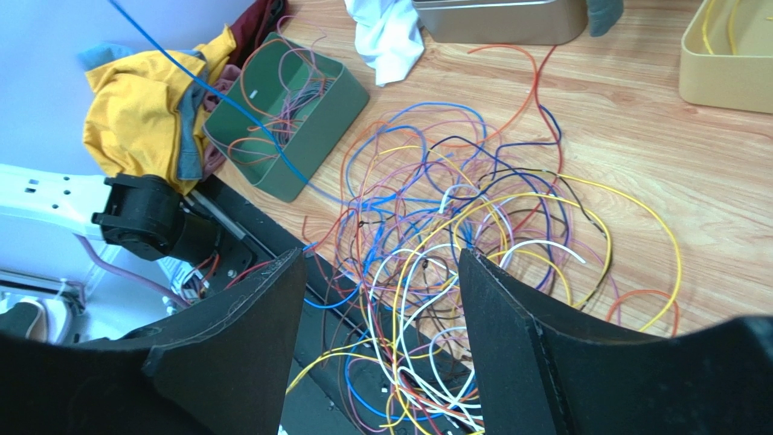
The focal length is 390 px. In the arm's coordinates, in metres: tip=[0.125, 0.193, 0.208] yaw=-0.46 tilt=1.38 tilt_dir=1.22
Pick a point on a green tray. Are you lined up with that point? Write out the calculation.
Green tray: pixel (328, 113)
Where the gripper would land if it went straight down: (512, 339)
Gap right in the picture ≈ -0.168 m
Gap up in the picture ≈ 0.272 m
Picture right, in the arm's axes = (cos(yaw), sin(yaw)) = (cos(-0.46), sin(-0.46)) = (0.896, -0.444)
Picture up, in the arm's axes = (-sin(yaw), cos(yaw)) = (0.444, 0.896)
Move = gap right * picture right + gap up * picture up = -0.168 * (0.896, -0.444) + 0.272 * (0.444, 0.896) = (-0.030, 0.318) m
New position = tip + move = (0.125, 0.193) + (-0.030, 0.318) = (0.095, 0.511) m
Length of the move = sqrt((-0.030)^2 + 0.318^2) = 0.319 m
Lined up (within 0.02 m)? 0.319 >= 0.02, so no
